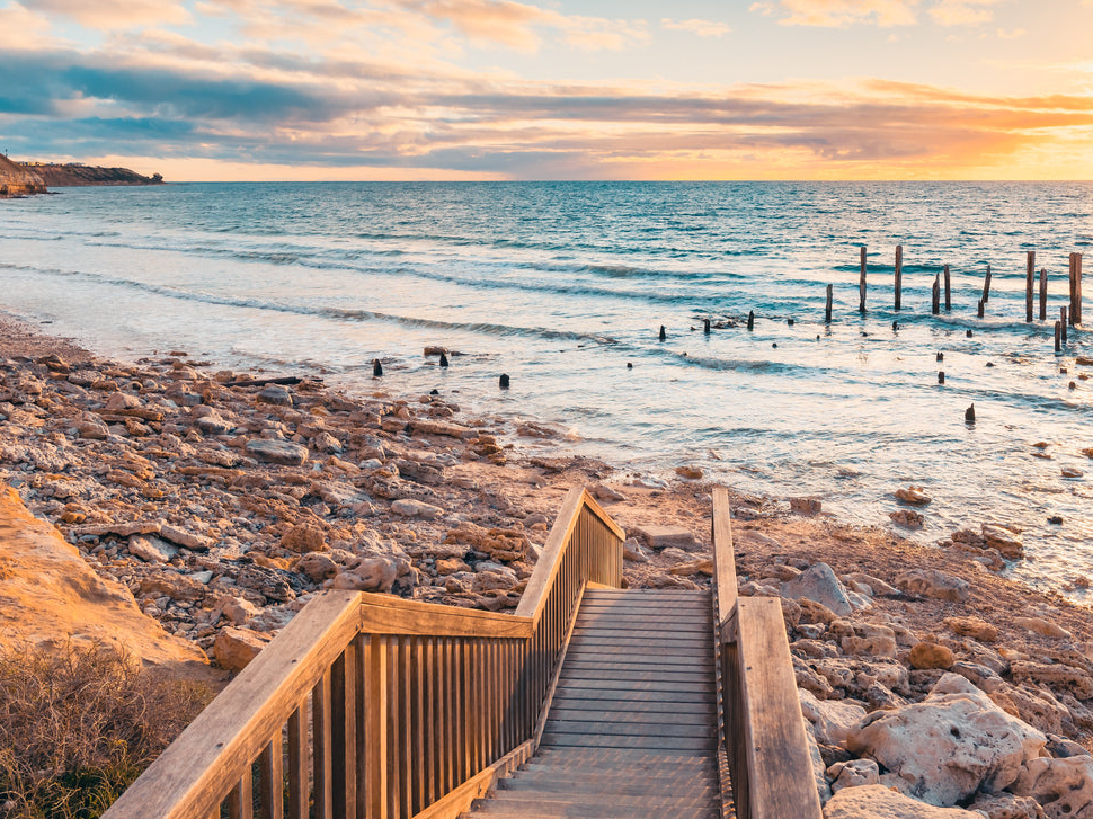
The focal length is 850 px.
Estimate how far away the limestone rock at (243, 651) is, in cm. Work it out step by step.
Endpoints: (214, 641), (269, 641)
Real size ≈ 32.5 cm
Size in the image = 269 − 214 = 55 px
Depth = focal length × real size ÷ size in the image = 850 × 32.5 ÷ 55 = 502.3 cm
